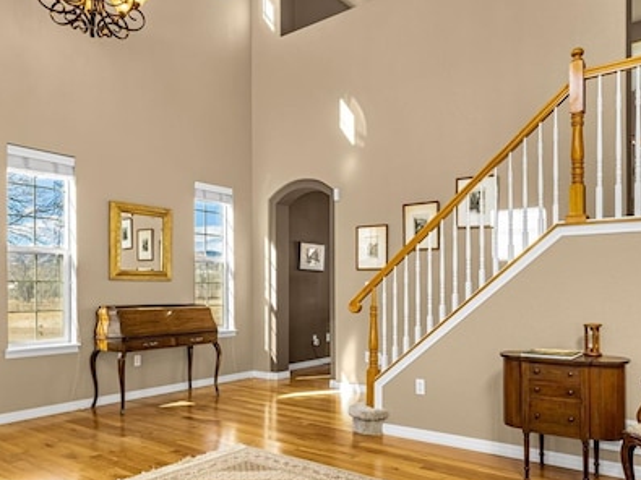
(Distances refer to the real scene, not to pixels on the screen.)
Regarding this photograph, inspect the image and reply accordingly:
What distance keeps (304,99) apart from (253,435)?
4479mm

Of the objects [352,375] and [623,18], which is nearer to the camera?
[623,18]

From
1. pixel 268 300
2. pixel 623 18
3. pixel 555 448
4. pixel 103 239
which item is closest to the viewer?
pixel 555 448

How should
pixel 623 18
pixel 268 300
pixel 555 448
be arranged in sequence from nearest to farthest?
1. pixel 555 448
2. pixel 623 18
3. pixel 268 300

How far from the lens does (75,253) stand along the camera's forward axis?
231 inches

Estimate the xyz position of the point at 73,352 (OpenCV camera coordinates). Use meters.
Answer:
(-2.45, 1.14, 5.80)

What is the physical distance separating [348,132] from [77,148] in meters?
3.00

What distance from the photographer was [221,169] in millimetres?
7520

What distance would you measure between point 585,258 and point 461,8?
11.8ft

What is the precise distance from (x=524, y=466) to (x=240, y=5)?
273 inches

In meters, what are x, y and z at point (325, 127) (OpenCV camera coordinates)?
(0.08, -1.41, 7.27)

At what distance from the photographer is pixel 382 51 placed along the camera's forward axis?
6.79 m

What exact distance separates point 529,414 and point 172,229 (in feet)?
15.4

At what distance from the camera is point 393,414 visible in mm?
4565

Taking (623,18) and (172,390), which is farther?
(172,390)

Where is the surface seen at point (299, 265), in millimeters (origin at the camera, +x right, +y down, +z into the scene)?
(-302, 389, 8532)

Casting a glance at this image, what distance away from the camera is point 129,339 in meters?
5.72

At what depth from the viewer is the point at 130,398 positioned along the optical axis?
6236 mm

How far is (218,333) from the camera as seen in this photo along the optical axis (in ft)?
23.3

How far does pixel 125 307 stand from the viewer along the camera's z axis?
5.93m

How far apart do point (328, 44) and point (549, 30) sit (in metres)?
2.79

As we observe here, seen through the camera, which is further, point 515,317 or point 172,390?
point 172,390

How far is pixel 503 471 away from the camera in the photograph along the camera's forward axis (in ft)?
11.8
